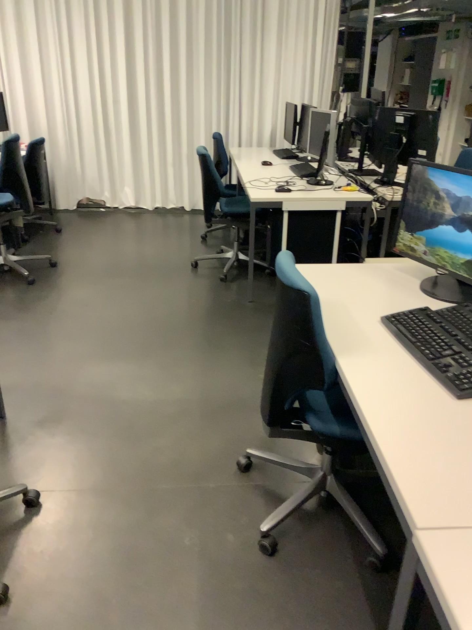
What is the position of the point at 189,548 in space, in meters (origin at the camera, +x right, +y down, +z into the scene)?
(-0.15, 0.81, 1.76)

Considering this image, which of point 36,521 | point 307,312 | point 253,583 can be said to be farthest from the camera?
point 36,521

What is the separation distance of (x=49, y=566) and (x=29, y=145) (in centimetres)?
312

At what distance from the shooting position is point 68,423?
2361mm

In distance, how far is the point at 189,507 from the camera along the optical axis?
6.33 ft

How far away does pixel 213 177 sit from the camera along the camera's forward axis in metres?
3.93

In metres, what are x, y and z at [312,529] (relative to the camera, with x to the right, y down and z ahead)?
(0.27, 0.77, 1.83)

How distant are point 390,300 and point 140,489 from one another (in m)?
1.17

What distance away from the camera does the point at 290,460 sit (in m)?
2.10

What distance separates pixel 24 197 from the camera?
12.9 feet

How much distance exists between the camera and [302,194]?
3471 millimetres

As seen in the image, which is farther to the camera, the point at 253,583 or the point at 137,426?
the point at 137,426

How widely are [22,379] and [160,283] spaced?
1462 mm

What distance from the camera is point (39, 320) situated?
333cm

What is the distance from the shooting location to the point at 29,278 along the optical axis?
393 cm

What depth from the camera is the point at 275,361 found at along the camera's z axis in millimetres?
1634

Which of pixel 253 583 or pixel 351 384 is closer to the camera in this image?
pixel 351 384

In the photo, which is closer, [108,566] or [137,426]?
[108,566]

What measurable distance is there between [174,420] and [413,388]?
1.33 meters

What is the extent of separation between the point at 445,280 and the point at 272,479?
1.00m

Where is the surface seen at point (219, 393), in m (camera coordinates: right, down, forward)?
(-0.08, 0.43, 2.61)

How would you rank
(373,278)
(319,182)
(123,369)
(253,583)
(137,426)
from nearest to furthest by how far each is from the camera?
(253,583)
(373,278)
(137,426)
(123,369)
(319,182)

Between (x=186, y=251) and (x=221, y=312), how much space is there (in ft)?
4.26
